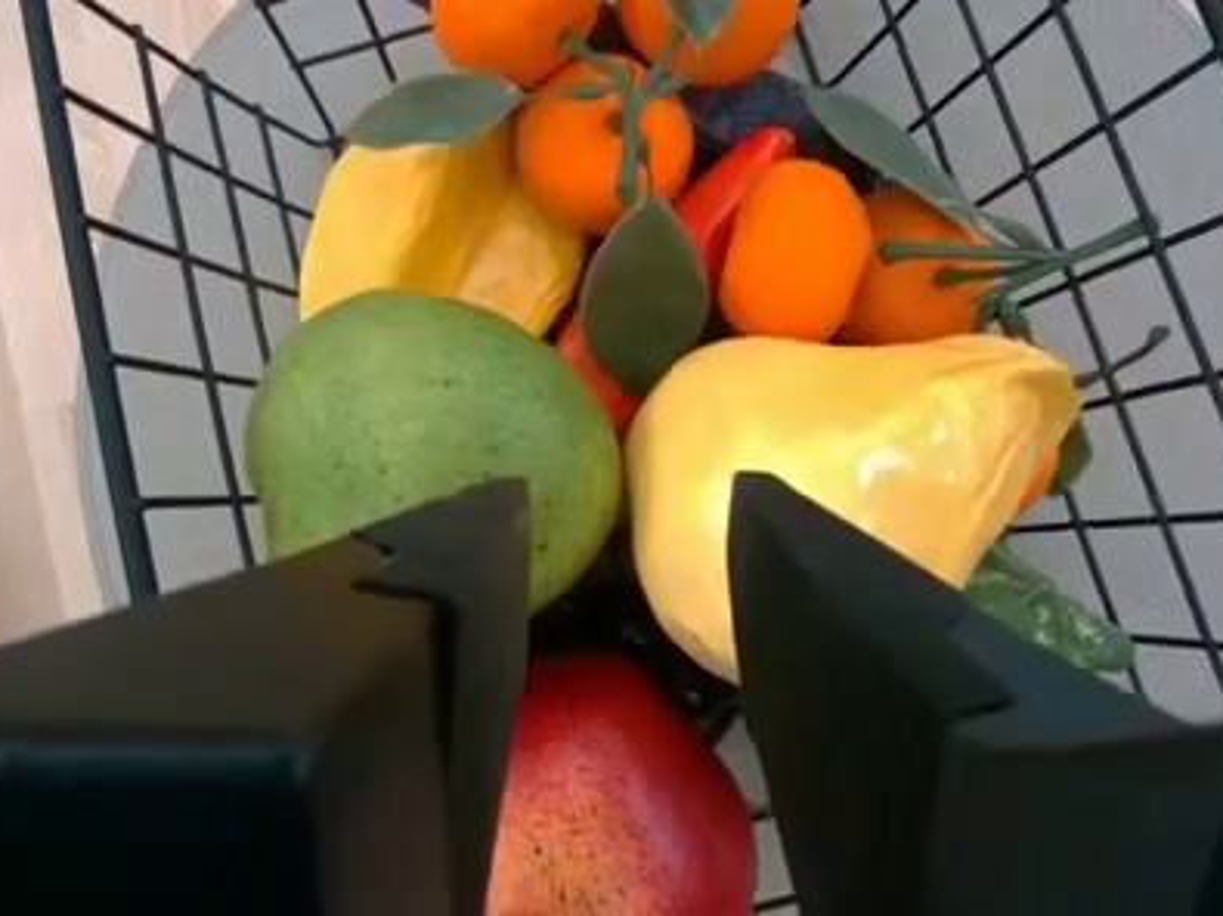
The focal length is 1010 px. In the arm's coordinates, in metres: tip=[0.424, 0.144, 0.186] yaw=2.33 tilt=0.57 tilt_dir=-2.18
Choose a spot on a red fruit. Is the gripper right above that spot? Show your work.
Red fruit: at (602, 793)
Going straight down, the gripper lands at: (644, 543)
Gap right in the image ≈ -0.008 m
Gap up in the image ≈ -0.046 m
Image right, in the arm's axes = (cos(yaw), sin(yaw)) = (cos(2.33), sin(2.33)) = (-0.688, 0.725)
Image up, in the arm's axes = (-sin(yaw), cos(yaw)) = (-0.725, -0.688)
Move = gap right · image right + gap up · image up = -0.008 · (-0.688, 0.725) + (-0.046) · (-0.725, -0.688) = (0.039, 0.026) m
New position = tip + move = (0.424, 0.144) + (0.039, 0.026) = (0.463, 0.170) m
Length of the move = √(0.039² + 0.026²) = 0.047 m
Lined up (within 0.02 m)? 0.047 ≥ 0.02, so no
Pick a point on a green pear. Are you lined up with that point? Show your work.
Green pear: at (435, 434)
Going straight down, the gripper lands at: (644, 543)
Gap right in the image ≈ -0.037 m
Gap up in the image ≈ 0.019 m
Image right, in the arm's axes = (cos(yaw), sin(yaw)) = (cos(2.33), sin(2.33)) = (-0.688, 0.725)
Image up, in the arm's axes = (-sin(yaw), cos(yaw)) = (-0.725, -0.688)
Move = gap right · image right + gap up · image up = -0.037 · (-0.688, 0.725) + 0.019 · (-0.725, -0.688) = (0.012, -0.040) m
New position = tip + move = (0.424, 0.144) + (0.012, -0.040) = (0.436, 0.104) m
Length of the move = √(0.012² + (-0.040)²) = 0.042 m
Lined up (within 0.02 m)? 0.042 ≥ 0.02, so no
